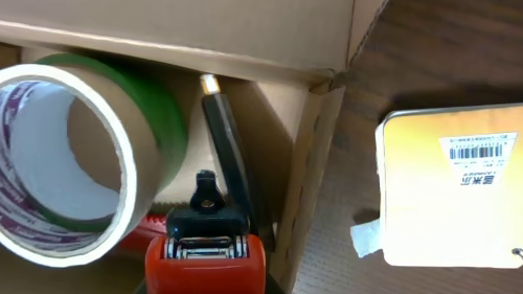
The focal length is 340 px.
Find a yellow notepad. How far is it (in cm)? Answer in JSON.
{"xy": [464, 157], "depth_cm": 15.9}
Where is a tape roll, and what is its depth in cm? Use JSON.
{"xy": [58, 218], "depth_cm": 17.7}
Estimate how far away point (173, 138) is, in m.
0.181
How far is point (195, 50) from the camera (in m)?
0.111
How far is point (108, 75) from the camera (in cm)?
15.2
